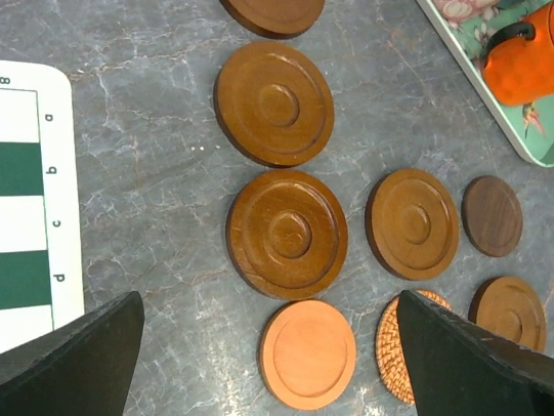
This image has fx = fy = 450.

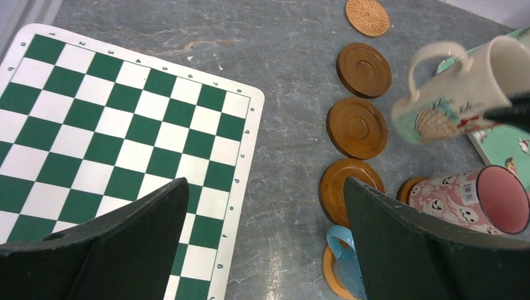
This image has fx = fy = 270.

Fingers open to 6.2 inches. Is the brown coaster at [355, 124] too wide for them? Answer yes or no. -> no
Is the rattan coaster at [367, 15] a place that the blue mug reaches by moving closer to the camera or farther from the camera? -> farther
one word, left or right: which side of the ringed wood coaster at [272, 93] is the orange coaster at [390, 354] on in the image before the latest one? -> right
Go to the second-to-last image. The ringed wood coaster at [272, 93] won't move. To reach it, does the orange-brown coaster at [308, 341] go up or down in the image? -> up
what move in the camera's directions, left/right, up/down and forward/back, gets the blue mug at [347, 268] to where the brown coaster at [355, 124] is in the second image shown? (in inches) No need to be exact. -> right 2 / up 7 / forward 5
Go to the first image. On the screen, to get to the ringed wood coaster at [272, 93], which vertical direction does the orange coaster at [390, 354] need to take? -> up
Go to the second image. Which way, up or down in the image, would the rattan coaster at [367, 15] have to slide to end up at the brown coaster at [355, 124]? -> down
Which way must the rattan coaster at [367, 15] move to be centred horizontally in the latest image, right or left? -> left
